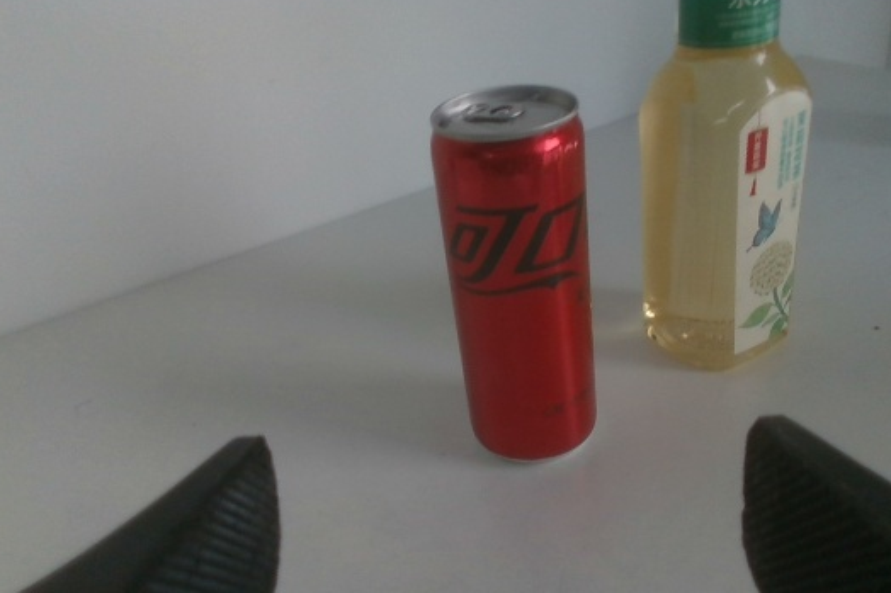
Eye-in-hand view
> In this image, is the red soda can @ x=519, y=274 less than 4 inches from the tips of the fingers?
no
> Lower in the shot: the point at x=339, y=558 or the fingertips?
the point at x=339, y=558
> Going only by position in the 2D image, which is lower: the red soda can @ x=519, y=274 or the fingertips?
the fingertips
